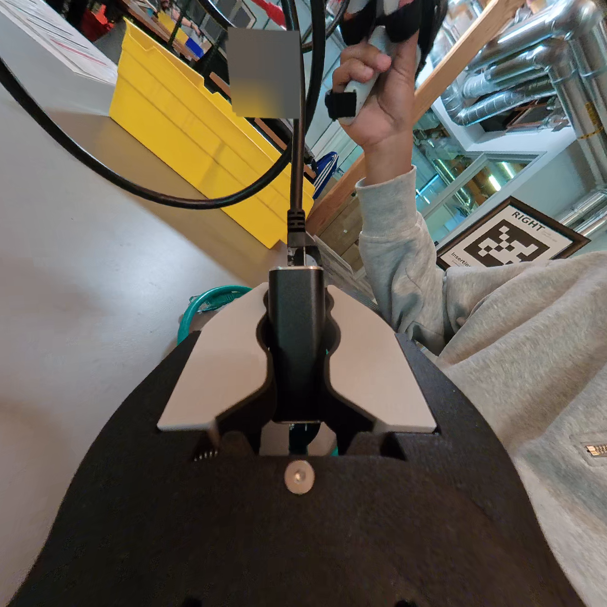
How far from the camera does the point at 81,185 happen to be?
0.208 metres

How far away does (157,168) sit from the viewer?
0.326 metres

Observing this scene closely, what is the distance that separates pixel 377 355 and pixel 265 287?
0.201ft

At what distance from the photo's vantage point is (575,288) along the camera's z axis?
29.0 cm

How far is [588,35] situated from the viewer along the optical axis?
1.596m

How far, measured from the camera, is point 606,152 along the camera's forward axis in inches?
82.66

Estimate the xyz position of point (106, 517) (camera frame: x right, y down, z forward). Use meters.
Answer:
(-0.037, 0.040, 0.048)

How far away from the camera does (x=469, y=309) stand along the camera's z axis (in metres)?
0.370

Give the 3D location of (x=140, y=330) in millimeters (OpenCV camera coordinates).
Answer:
(-101, 17, 158)

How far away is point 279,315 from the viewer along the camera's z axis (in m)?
0.093

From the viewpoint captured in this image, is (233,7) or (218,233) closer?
(218,233)

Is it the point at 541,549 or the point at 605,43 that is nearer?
the point at 541,549

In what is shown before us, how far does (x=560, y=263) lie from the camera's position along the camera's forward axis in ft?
1.058

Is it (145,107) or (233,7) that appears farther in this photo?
(233,7)

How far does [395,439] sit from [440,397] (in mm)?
19

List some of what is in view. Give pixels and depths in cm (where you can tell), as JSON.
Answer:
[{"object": "long black cord", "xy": [297, 157]}, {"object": "grey desk", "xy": [65, 295], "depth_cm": 14.1}]

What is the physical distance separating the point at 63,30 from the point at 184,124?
0.359 metres

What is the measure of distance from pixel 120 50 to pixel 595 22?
3.449m
